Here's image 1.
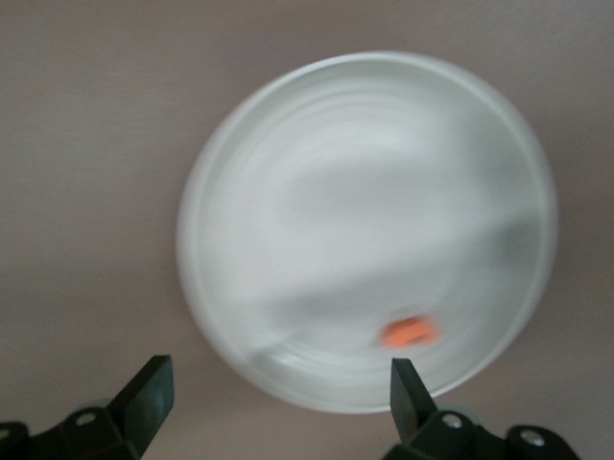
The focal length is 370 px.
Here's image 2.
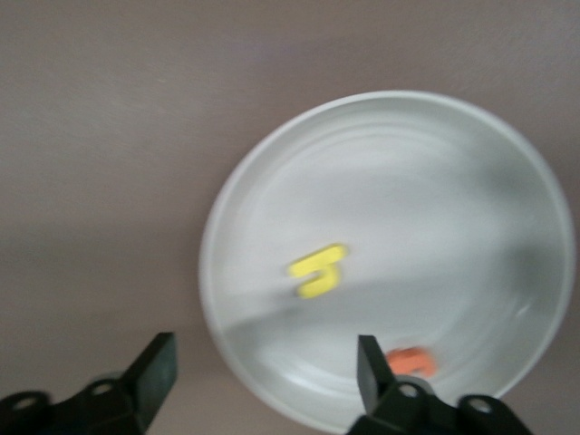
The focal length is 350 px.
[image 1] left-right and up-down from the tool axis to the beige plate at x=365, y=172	right by 4.3 cm, then up by 8.7 cm
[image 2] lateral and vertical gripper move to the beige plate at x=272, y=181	right by 0.0 cm, then up by 7.6 cm
